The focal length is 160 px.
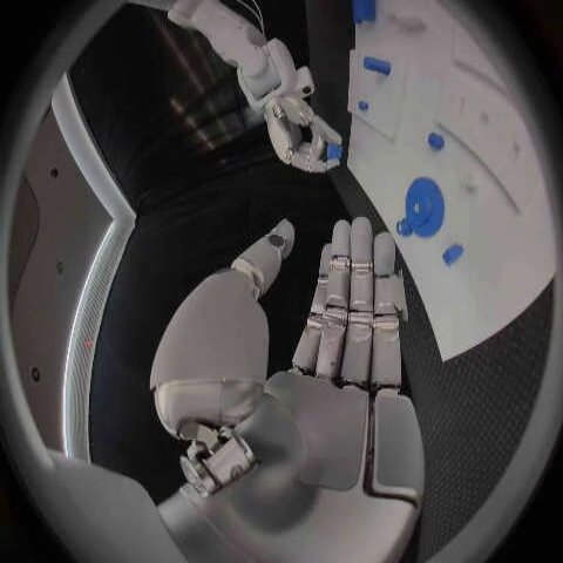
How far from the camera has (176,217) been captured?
3.578 feet

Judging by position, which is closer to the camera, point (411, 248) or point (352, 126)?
point (411, 248)

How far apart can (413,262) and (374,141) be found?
0.600ft

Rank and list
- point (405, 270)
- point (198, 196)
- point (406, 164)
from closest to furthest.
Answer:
1. point (406, 164)
2. point (405, 270)
3. point (198, 196)

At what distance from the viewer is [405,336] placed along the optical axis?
9.45 inches

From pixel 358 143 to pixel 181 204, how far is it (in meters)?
1.438

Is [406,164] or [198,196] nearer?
[406,164]

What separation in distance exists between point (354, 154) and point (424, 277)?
0.862 feet

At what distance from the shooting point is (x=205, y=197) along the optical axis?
3.789 ft

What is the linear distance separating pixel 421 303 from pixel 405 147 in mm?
187

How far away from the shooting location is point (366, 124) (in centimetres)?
22.1

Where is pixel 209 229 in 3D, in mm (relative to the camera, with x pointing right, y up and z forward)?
(-496, 280, 962)

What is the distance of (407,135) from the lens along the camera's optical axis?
0.141 metres

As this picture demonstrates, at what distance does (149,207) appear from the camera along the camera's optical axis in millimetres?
1154

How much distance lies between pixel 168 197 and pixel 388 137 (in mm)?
1738

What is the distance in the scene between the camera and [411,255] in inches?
7.76

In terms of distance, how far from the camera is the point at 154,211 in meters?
1.186

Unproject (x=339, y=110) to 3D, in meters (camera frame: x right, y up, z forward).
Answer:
(0.140, 0.349, 0.301)

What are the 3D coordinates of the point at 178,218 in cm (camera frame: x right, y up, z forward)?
(-85.1, 40.9, 107.9)

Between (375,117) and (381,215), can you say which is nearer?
(375,117)

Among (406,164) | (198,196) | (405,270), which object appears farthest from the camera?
(198,196)

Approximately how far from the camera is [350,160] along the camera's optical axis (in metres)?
0.329

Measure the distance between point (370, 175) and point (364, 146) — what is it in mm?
51
